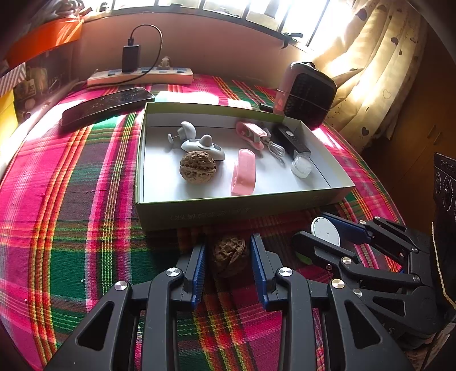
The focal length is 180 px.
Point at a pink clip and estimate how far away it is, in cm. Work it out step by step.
Position in the image: (244, 173)
Edges: (233, 171), (255, 173)
Apparent size = sqrt((255 - 233)^2 + (173 - 171)^2) = 22 px
Physical size ≈ 2.0 cm
Distance = focal length * physical size / apparent size = 180 * 2.0 / 22 = 16.4 cm
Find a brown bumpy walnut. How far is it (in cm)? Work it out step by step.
Position in the image: (198, 168)
Edges: (179, 167), (216, 167)
Apparent size = 216 - 179 = 37 px
Physical size ≈ 3.1 cm
Distance = focal length * physical size / apparent size = 180 * 3.1 / 37 = 15.1 cm
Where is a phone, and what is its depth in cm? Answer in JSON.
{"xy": [103, 107], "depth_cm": 19.1}
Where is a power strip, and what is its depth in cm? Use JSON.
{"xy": [176, 75], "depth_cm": 31.6}
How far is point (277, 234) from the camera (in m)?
0.153
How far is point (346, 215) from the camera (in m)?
0.200
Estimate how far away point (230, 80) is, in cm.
45.8
